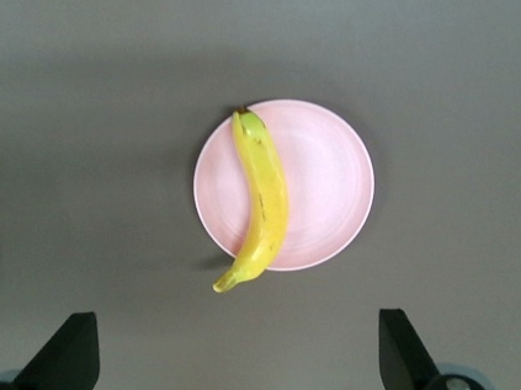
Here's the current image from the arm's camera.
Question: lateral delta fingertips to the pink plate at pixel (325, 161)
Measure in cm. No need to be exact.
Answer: 8 centimetres right.

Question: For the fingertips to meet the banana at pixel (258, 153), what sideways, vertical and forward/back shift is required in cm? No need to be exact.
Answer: 0 centimetres right; 1 centimetre up; 33 centimetres forward.

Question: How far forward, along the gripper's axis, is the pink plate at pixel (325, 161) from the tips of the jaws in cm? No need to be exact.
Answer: Approx. 37 centimetres.

